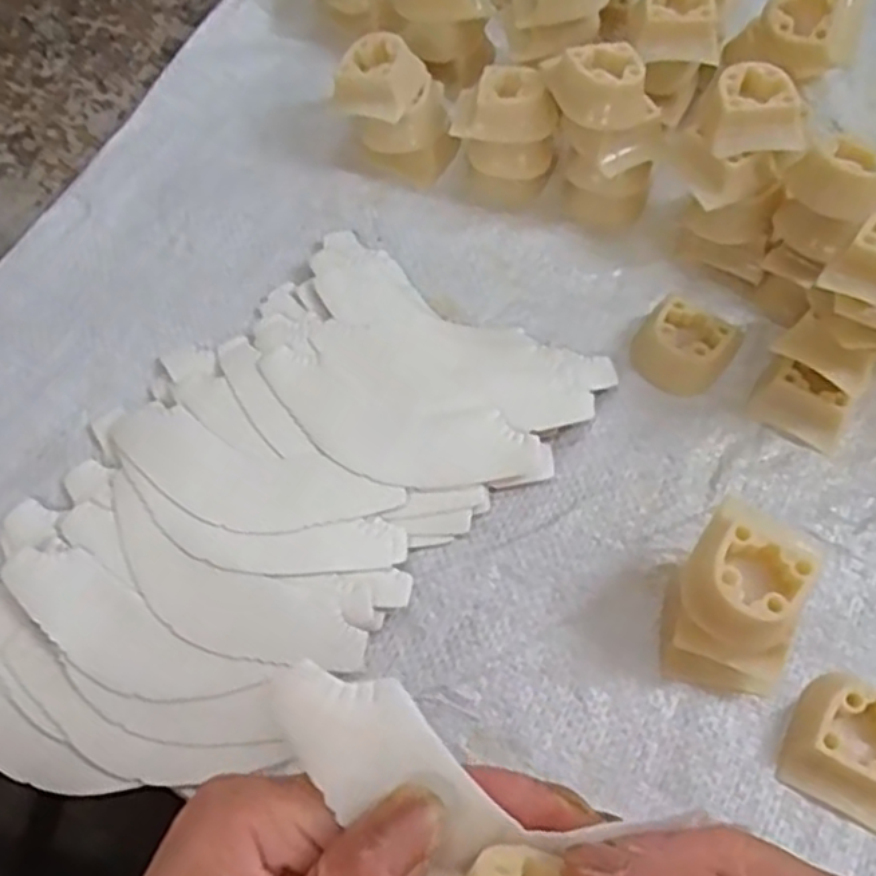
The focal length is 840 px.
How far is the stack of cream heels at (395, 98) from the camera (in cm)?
39.5
